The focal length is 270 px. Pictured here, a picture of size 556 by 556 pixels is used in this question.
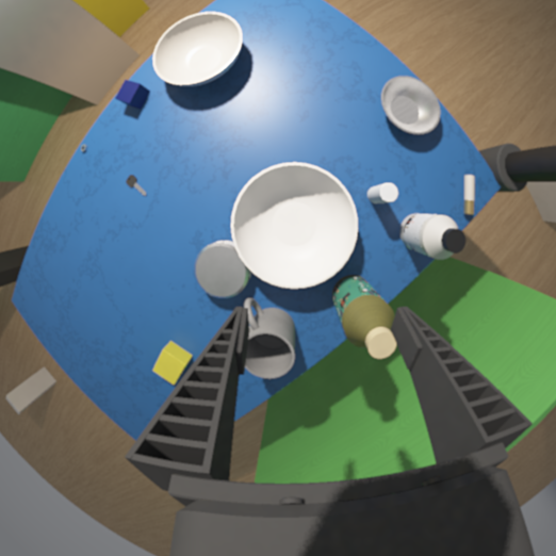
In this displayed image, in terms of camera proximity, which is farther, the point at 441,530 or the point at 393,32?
the point at 393,32

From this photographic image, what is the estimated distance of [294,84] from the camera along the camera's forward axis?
13.91 inches

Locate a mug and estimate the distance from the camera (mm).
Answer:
(268, 347), 456 mm

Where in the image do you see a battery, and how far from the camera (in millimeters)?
[469, 194], 356 millimeters

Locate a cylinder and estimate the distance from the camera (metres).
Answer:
[382, 193], 0.322 metres

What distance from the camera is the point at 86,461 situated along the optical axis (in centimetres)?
163.0

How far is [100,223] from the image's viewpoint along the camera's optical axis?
42.9cm

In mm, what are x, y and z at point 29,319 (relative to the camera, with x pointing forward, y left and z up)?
(504, 650, -107)

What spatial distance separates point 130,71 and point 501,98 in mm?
1782

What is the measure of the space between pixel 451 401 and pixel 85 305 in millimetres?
609

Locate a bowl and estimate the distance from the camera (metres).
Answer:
[294,225], 0.404 metres

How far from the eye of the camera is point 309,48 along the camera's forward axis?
0.334 meters

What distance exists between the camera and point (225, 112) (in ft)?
1.219

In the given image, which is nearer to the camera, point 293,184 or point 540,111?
point 293,184

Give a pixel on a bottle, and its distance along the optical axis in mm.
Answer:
(364, 315), 288 mm

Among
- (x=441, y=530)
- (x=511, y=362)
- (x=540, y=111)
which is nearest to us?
(x=441, y=530)

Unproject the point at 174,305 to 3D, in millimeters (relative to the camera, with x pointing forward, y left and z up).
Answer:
(455, 181, -47)

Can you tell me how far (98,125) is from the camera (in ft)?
1.258

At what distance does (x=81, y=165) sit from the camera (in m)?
0.404

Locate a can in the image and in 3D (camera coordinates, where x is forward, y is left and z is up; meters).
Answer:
(221,270), at (0.397, 0.084, 0.012)

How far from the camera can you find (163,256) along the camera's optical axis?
0.435m

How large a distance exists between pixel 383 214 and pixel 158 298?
15.87 inches

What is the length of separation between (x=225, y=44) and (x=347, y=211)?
34.8 cm
